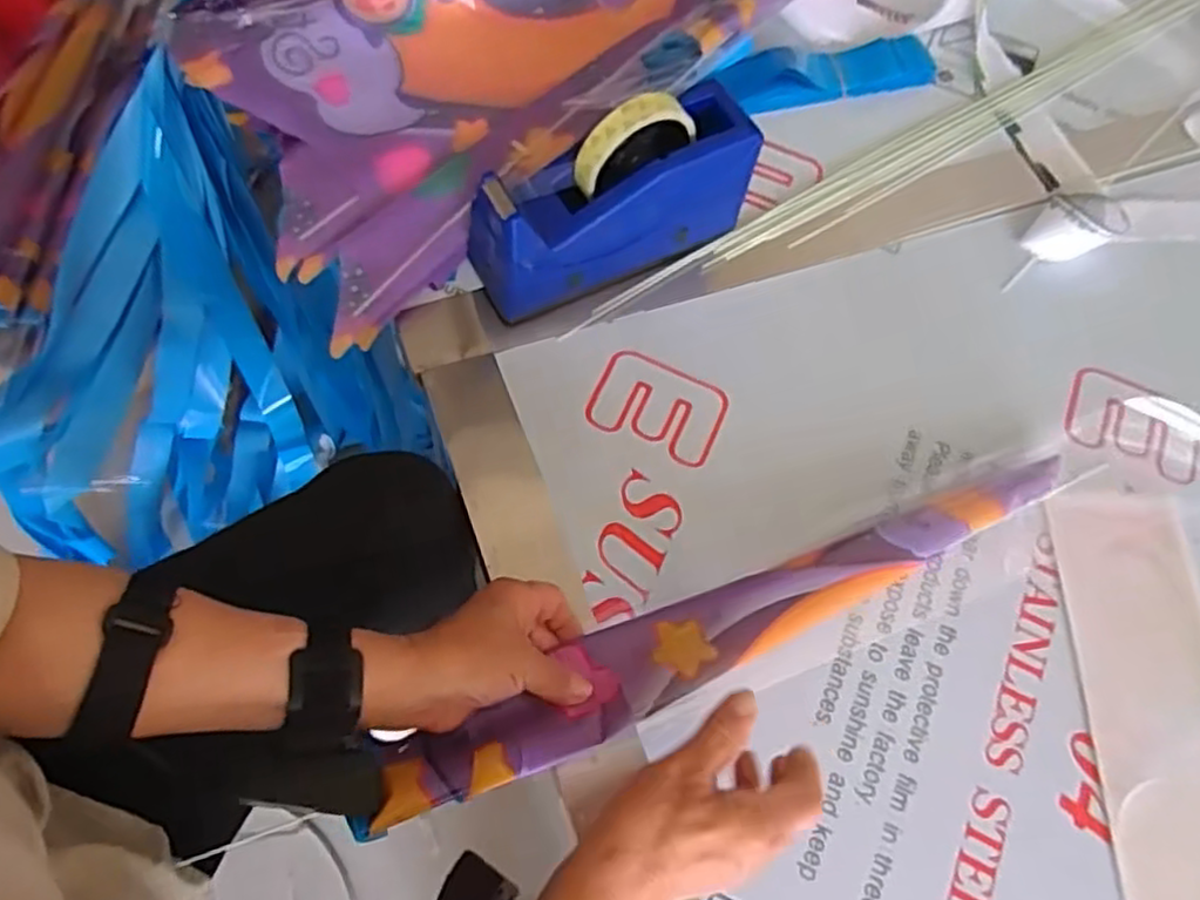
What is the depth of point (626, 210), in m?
0.54
